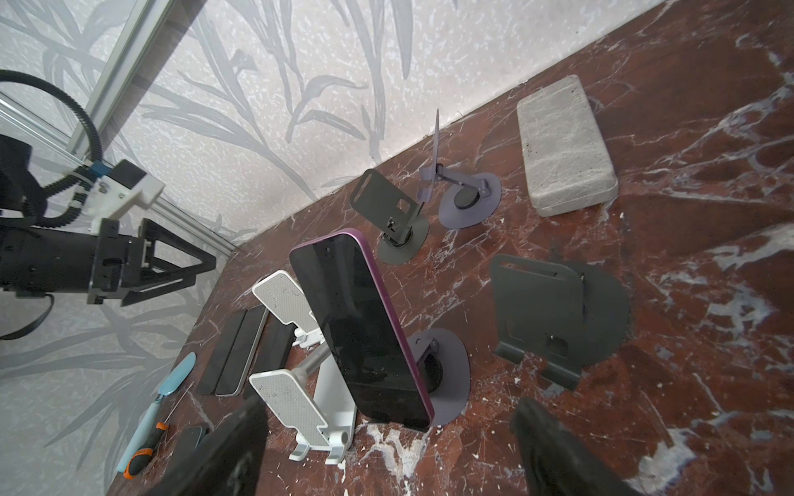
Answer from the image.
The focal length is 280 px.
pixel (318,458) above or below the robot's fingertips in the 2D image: below
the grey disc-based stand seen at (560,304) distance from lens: 0.175 m
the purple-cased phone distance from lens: 0.170 m
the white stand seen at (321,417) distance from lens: 0.252 m
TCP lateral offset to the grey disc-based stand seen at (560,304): right by 0.108 m
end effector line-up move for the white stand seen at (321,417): left by 0.062 m, then down by 0.151 m
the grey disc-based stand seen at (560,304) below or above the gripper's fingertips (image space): above
